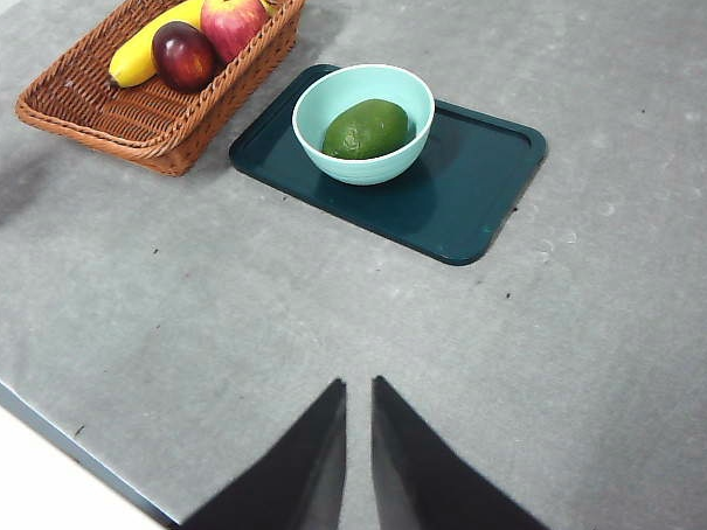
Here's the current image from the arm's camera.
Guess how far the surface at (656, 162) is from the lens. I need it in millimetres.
Roughly 457 mm.
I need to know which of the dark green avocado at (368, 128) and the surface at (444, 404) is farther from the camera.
Looks like the dark green avocado at (368, 128).
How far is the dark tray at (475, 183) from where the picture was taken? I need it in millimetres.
Looks like 461 mm.
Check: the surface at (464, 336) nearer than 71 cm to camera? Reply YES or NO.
YES
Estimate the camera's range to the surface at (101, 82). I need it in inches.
22.1 in or so.
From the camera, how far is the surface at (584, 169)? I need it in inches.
I'd say 18.2 in.
